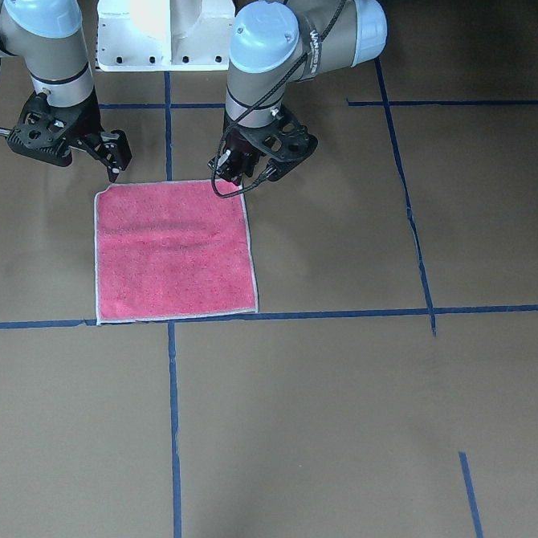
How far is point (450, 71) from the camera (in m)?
1.060
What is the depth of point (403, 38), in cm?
108.1
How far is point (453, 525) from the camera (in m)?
0.726
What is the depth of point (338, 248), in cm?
89.2
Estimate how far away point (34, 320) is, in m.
0.824
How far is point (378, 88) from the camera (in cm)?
102.9
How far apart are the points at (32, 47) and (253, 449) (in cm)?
58.0
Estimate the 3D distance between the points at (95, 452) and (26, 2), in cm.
56.3
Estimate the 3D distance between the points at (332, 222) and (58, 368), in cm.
48.6
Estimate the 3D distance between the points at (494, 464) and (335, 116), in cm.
61.3
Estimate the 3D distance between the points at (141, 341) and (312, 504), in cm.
32.3
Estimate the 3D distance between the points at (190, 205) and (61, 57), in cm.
33.6
